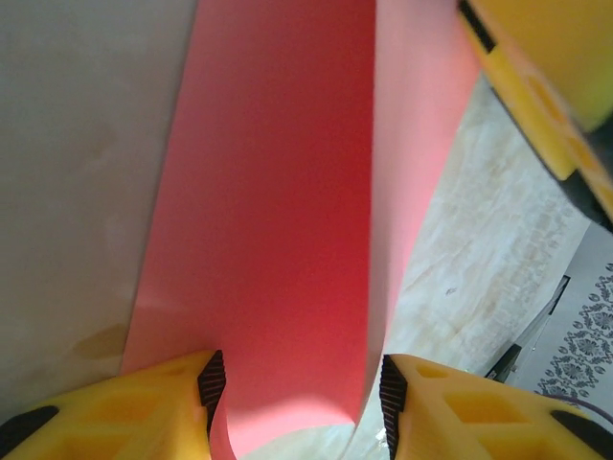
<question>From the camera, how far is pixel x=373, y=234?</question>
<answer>Depth: 115 millimeters.</answer>
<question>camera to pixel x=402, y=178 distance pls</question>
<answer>It's about 117 millimeters away.</answer>
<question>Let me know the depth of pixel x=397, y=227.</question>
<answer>128 millimeters from the camera.</answer>
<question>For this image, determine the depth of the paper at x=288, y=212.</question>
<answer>I'd estimate 86 millimeters.</answer>
